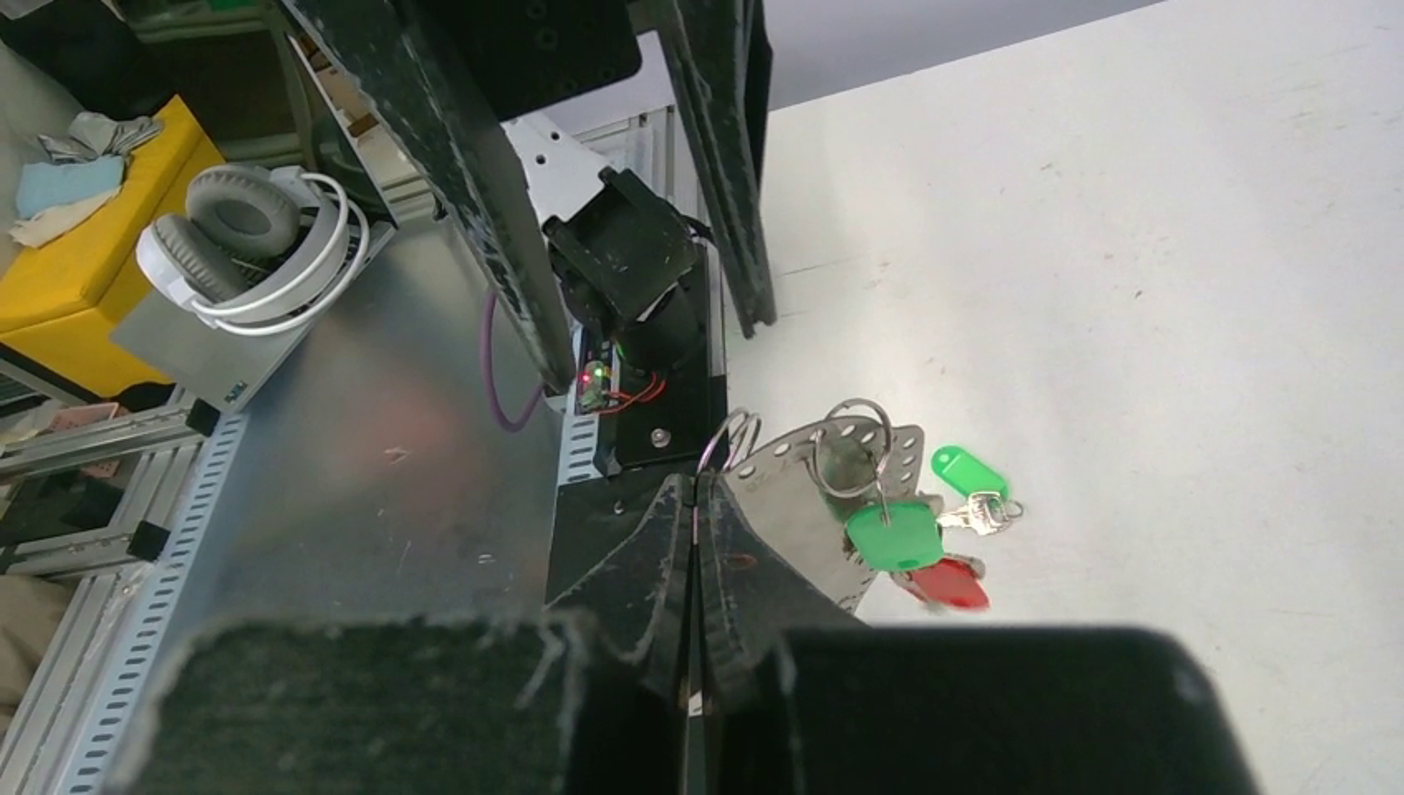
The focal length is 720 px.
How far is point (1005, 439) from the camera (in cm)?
42.5
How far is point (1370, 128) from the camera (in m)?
0.461
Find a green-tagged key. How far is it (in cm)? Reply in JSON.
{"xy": [957, 467], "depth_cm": 42.2}
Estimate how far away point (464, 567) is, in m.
0.499
